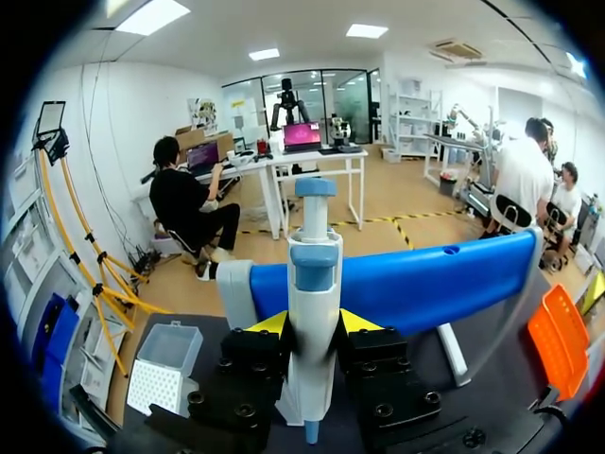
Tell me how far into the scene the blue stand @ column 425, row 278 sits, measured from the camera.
0.4 feet
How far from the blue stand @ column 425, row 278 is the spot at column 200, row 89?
16.3 feet
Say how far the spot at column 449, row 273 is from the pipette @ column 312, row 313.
0.3 feet
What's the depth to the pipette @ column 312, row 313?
0.3 feet
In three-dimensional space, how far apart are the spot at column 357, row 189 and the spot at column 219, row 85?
15.5 feet
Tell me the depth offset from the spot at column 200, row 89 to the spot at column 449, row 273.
-9.4 feet
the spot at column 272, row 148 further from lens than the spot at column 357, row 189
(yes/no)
no
